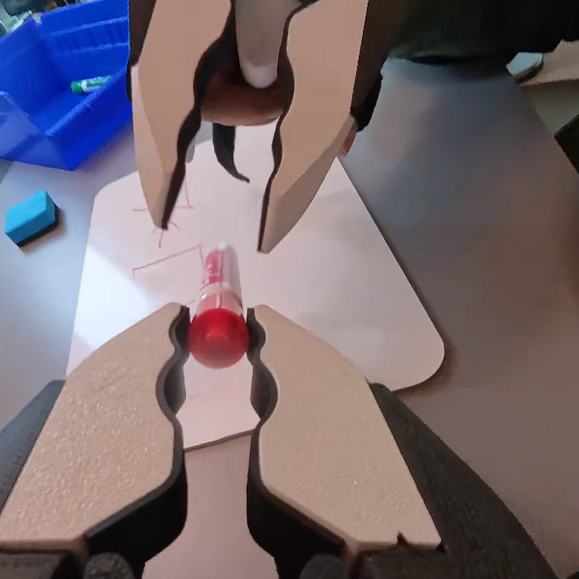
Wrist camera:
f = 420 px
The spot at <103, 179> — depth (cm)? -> 45.6
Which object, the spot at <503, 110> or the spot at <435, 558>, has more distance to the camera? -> spot at <503, 110>
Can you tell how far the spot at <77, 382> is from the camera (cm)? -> 8.6
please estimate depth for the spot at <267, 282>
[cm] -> 28.6
